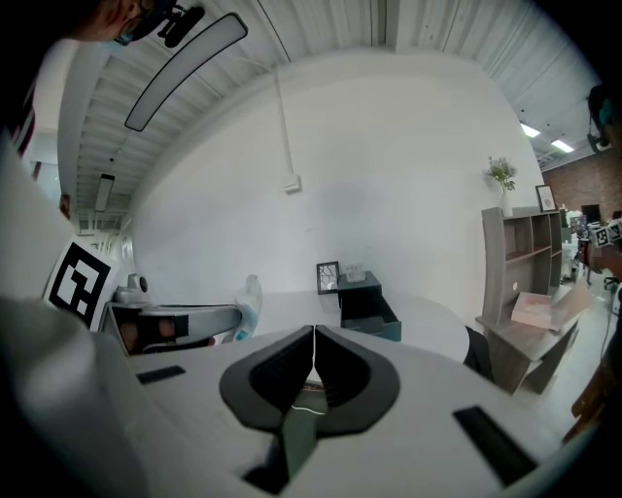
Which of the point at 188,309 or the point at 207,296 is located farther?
the point at 207,296

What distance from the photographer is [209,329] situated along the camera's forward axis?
11.9 cm

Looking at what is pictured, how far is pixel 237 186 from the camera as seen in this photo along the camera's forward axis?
2.730 ft

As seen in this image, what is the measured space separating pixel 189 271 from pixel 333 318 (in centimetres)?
127.0

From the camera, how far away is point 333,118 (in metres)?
0.65

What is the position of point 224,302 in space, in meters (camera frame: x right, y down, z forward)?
(-0.641, 0.368, 0.931)

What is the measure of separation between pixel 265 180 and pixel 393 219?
2.334 ft

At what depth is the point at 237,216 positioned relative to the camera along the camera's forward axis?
844 mm

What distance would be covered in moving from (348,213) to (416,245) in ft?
1.18

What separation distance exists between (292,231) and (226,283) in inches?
23.44

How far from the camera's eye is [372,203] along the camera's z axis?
2.123 ft

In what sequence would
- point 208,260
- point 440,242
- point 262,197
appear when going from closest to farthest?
point 440,242 < point 262,197 < point 208,260

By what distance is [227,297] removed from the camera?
3.003 ft

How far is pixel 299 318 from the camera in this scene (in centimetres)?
46.9

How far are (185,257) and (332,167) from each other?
1336mm

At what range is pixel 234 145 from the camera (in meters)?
0.83

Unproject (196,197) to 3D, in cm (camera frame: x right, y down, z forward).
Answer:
(-92.0, -41.8, 94.6)

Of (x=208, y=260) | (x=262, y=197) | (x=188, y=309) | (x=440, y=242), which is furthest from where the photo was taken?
(x=208, y=260)

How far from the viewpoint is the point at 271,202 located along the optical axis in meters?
0.78

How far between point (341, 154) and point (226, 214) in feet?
2.56

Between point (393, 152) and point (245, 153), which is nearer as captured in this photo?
point (393, 152)

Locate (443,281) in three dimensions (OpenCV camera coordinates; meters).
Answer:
(0.644, 0.152, 0.579)

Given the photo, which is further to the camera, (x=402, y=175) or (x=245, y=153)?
(x=245, y=153)
